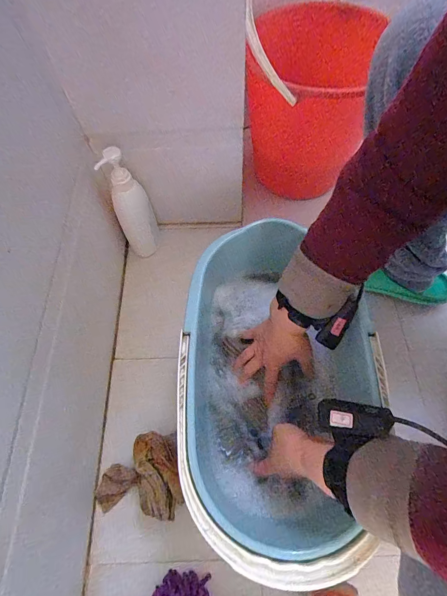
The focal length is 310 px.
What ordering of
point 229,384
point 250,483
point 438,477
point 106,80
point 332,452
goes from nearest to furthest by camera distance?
point 438,477 → point 332,452 → point 106,80 → point 250,483 → point 229,384

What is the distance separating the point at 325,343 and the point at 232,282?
0.204 m

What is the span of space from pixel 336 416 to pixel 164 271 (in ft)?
1.544

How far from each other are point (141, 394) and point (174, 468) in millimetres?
143

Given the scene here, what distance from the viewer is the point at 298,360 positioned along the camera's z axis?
44.8 centimetres

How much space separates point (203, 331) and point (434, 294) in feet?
1.433

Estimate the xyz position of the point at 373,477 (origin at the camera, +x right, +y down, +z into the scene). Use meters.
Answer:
(0.135, 0.162, 0.283)

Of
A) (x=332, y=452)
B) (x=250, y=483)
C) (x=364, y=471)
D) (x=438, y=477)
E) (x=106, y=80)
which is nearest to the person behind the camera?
(x=438, y=477)

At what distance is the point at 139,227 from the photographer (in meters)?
0.620

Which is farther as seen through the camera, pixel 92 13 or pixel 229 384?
pixel 229 384

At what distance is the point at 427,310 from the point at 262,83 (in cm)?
49.7

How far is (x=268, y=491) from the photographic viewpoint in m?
0.431

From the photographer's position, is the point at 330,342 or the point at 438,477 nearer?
the point at 438,477

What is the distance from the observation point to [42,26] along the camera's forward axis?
286 millimetres

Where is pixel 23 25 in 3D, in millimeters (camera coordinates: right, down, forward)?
(-182, -247, 285)

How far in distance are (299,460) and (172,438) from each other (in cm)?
22.4

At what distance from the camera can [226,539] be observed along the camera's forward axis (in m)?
0.321

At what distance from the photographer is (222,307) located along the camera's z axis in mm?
544

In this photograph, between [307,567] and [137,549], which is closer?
[307,567]

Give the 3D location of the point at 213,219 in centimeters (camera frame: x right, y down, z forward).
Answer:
(-2.3, -17.8, 70.8)

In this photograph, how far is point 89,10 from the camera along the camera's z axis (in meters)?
0.267

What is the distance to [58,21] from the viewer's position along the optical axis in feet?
0.914

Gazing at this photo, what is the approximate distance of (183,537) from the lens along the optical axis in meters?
0.465
